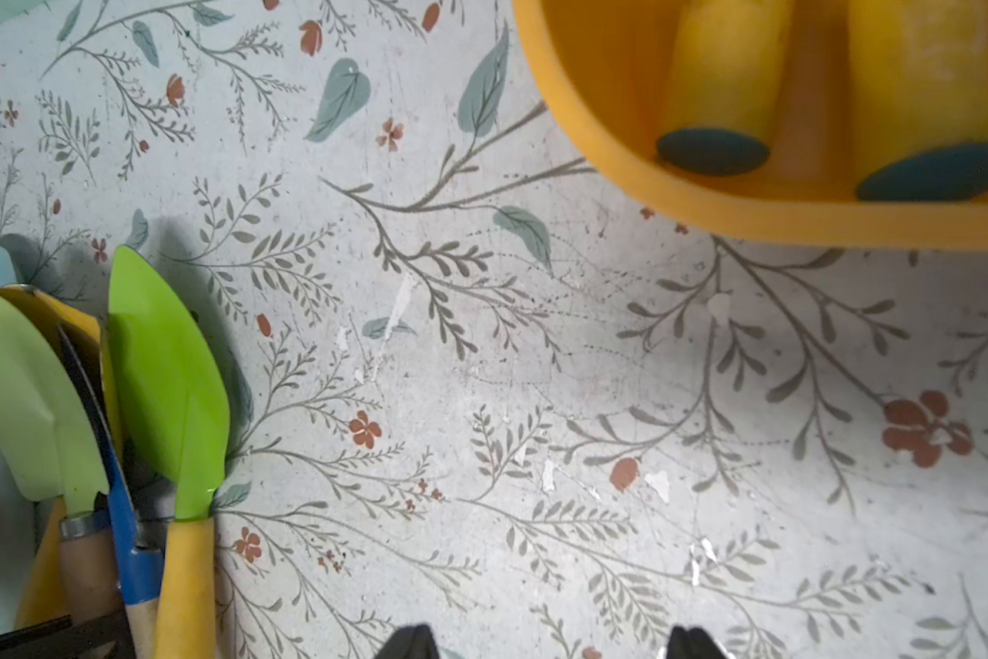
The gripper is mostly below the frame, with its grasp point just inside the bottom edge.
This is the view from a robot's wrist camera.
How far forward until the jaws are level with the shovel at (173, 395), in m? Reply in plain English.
Measured along the approach axis, the fingertips are short of the shovel at (173, 395) by 0.131 m.
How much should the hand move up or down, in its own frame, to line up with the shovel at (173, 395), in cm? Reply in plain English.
In the gripper frame, the vertical correction needed to align with the shovel at (173, 395) is 2.6 cm down.
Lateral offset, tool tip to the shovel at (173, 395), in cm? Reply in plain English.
Measured left/right from the fingertips, the shovel at (173, 395) sits 16.7 cm to the left.
